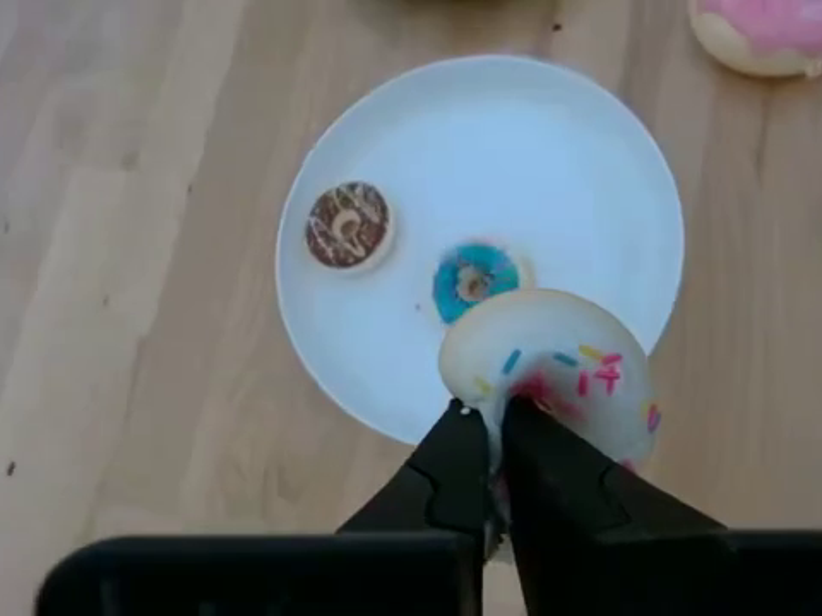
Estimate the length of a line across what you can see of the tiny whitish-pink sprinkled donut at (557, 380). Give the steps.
Real size: about 3.9 cm
Edges: (445, 382), (648, 373)
Size in the image = sqrt((648 - 445)^2 + (382 - 373)^2) = 203 px
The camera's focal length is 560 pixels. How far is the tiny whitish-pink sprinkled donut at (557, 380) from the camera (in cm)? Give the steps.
Depth = focal length * real size / size in the image = 560 * 3.9 / 203 = 10.8 cm
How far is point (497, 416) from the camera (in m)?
0.10
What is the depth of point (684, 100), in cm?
28.3
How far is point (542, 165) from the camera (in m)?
0.28
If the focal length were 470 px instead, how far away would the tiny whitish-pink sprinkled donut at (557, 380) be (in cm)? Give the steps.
Depth = focal length * real size / size in the image = 470 * 3.9 / 203 = 9.0 cm
